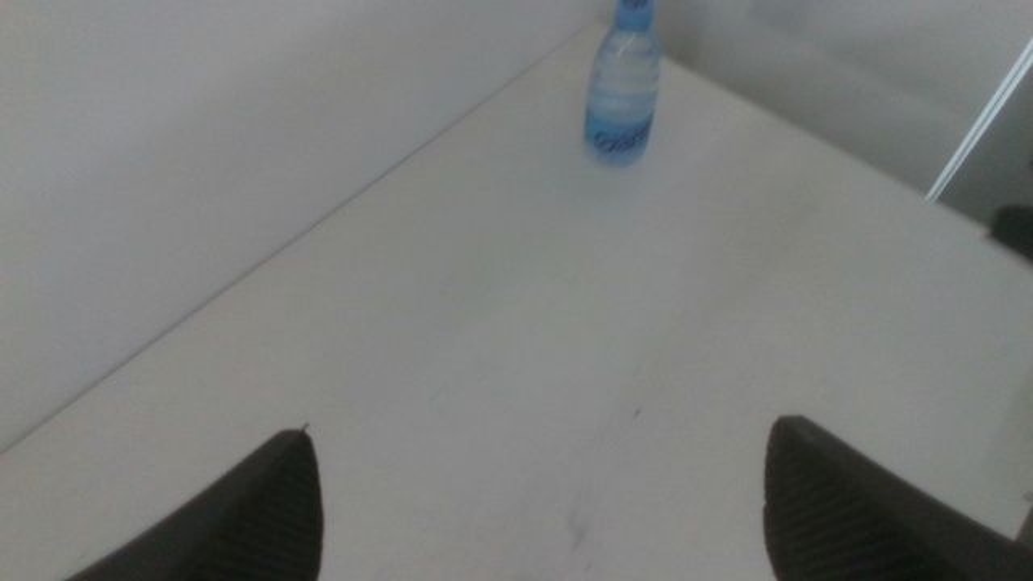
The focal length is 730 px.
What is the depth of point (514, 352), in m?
0.61
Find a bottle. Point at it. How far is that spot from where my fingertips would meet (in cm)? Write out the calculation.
Where the fingertips would meet: pixel (547, 469), depth ~ 11.9 cm
Bottle: pixel (625, 66), depth ~ 63.4 cm
Ahead = object depth - fingertip depth = 63.4 - 11.9 = 51.5 cm
Right of the fingertips ~ 8.4 cm
Down from the fingertips ~ -22.6 cm
Straight-line distance = sqrt(ahead**2 + right**2 + down**2) = sqrt(51.5**2 + 8.4**2 + (-22.6)**2) = 56.9 cm
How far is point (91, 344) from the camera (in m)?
0.57
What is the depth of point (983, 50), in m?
0.74
